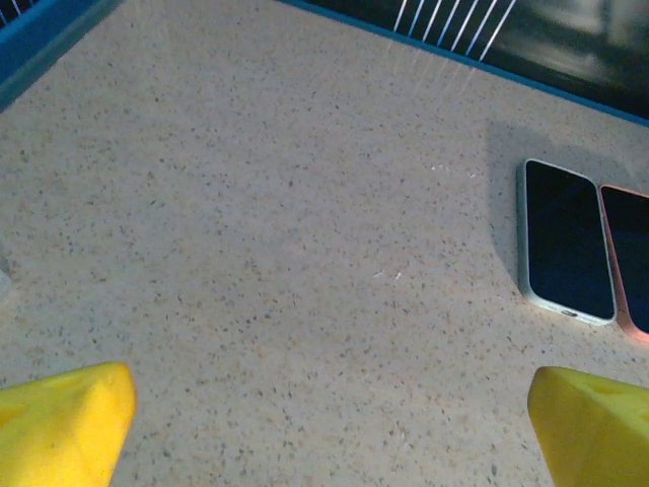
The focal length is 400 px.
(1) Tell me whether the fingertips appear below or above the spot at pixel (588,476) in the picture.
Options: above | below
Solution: above
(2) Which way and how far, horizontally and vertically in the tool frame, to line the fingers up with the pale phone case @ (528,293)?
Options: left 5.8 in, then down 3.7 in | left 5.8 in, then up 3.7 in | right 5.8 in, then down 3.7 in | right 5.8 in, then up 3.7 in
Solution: right 5.8 in, then down 3.7 in
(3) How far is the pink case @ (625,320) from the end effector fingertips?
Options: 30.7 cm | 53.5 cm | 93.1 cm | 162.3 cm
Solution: 30.7 cm
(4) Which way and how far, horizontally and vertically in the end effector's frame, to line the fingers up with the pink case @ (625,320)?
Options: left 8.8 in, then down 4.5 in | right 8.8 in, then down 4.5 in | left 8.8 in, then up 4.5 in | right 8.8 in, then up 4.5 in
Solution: right 8.8 in, then down 4.5 in
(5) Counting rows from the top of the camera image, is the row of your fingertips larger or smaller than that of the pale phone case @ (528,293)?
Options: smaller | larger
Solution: larger
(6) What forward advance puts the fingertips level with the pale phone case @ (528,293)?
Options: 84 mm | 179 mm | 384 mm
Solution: 179 mm
